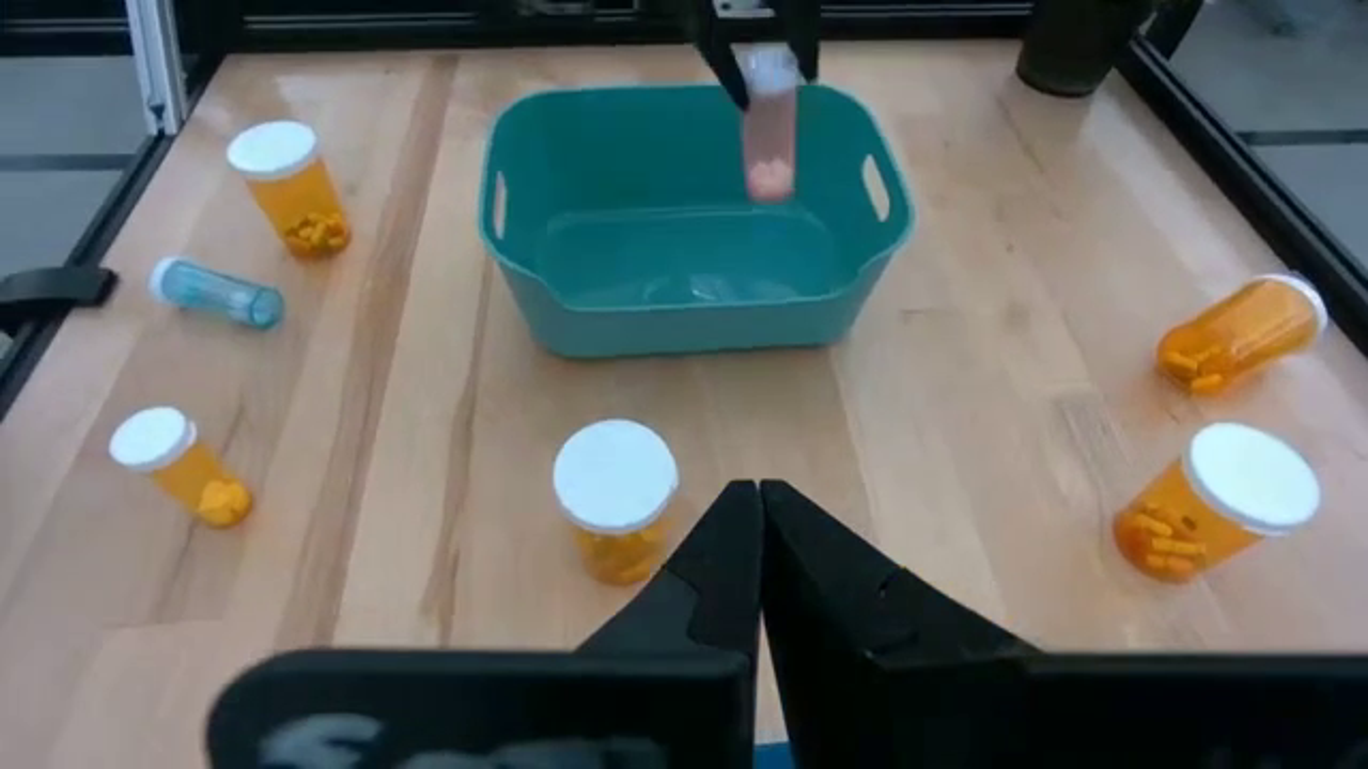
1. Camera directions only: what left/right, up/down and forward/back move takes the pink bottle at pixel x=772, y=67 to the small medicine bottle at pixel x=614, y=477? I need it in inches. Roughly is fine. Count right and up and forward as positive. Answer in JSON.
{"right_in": -2, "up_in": -6, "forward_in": -1}
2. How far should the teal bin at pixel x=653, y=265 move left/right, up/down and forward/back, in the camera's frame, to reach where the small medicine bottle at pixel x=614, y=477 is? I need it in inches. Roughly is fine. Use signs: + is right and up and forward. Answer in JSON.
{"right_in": 0, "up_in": -4, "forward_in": -6}
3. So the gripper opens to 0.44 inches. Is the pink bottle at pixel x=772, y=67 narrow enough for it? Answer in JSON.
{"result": false}
